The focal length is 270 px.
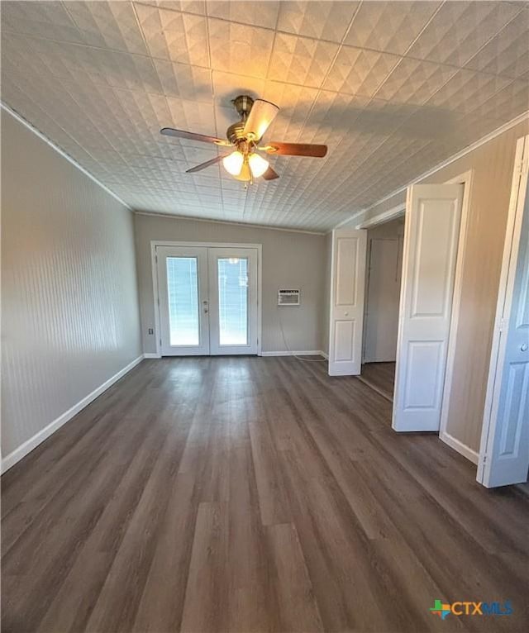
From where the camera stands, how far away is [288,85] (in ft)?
5.13

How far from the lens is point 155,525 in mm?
1527

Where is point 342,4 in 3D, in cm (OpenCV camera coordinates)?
(32, -129, 111)

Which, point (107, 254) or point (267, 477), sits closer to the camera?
point (267, 477)

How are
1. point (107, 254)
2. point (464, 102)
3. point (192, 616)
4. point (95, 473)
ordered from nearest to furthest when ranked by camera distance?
point (192, 616), point (464, 102), point (95, 473), point (107, 254)

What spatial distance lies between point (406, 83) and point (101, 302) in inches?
144

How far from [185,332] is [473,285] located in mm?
4415

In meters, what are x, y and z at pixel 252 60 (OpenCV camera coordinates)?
(-0.06, -1.35, 1.41)

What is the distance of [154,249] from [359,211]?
11.6 ft

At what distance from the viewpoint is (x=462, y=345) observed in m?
2.23

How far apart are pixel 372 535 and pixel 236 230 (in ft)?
15.3

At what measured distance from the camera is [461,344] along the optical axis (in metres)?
2.24

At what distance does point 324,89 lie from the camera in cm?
158

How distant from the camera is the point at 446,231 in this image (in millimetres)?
2279

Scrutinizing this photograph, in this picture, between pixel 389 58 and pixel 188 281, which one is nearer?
pixel 389 58

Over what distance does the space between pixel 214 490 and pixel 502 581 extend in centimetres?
154

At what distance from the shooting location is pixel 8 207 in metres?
1.98

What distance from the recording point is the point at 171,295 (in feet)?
16.5

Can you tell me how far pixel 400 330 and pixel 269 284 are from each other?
309 cm

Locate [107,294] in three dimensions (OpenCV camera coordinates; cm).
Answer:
(-212, -30, 362)

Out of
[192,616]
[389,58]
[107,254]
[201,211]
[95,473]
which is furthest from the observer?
[201,211]

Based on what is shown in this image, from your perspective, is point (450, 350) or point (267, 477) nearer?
point (267, 477)

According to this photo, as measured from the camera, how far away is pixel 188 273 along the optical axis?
4996mm
